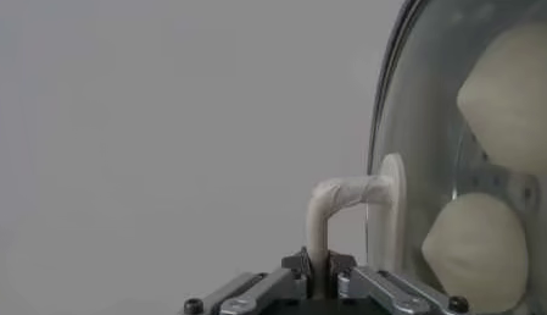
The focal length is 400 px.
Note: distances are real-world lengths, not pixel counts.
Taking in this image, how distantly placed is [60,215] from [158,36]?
9.39 inches

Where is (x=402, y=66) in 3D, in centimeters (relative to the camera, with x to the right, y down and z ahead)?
(9.1, -6.4, 27.9)

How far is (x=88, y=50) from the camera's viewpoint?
48.0 cm

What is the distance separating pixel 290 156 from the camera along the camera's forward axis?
1.625 feet

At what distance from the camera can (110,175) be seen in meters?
0.477

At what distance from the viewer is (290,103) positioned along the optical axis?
19.59 inches

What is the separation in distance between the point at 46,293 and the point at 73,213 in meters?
0.096

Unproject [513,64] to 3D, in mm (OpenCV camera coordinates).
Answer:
(126, -49, 204)

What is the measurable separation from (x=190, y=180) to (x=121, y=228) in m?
0.098

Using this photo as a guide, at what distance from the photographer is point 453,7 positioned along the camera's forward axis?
24.1cm

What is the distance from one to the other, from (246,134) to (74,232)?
0.228m

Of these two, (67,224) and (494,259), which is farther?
(67,224)

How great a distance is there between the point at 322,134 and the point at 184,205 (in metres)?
0.188

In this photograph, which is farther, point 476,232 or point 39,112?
point 39,112

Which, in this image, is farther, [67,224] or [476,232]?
[67,224]

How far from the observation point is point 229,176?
1.607 ft

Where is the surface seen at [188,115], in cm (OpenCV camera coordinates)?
(-10.2, -5.0, 49.0)

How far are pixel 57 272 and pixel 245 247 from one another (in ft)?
0.708

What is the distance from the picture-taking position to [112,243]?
47.4cm

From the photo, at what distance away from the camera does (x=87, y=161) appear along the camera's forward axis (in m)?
0.475

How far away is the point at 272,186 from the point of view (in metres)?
0.493
